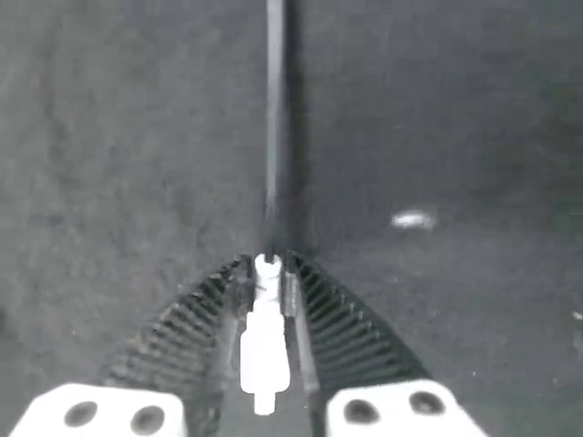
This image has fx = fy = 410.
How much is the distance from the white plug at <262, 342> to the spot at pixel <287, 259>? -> 26 mm
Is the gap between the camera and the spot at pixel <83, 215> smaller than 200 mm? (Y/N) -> Y
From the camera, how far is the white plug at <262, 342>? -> 123 mm
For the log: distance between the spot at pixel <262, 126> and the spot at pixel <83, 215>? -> 63 mm
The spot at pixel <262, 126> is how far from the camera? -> 110 mm
